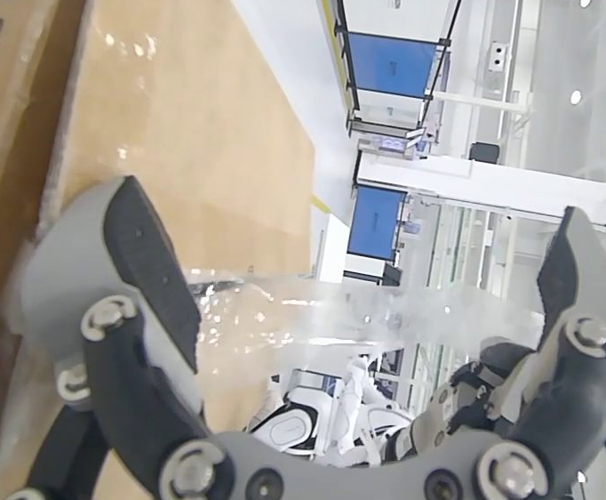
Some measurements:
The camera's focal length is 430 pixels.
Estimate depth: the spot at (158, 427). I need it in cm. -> 7 centimetres or so.
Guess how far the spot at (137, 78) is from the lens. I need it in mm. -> I'd say 119 millimetres.
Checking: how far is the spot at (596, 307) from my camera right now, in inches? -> Around 3 inches.
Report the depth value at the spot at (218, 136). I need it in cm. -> 18 centimetres or so.
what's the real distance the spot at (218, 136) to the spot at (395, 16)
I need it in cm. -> 392 centimetres or so.
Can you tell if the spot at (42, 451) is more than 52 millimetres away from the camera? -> Yes
